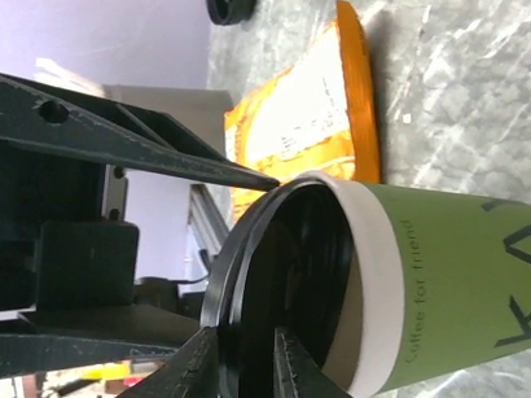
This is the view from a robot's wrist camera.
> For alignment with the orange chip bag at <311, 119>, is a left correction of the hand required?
nope
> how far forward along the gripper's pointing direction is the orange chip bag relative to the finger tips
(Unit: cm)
23.8 cm
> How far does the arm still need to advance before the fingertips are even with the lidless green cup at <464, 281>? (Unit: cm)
1.9 cm
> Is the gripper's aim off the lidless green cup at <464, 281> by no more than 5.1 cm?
nope
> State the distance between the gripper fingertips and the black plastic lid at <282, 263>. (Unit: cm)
2.6 cm
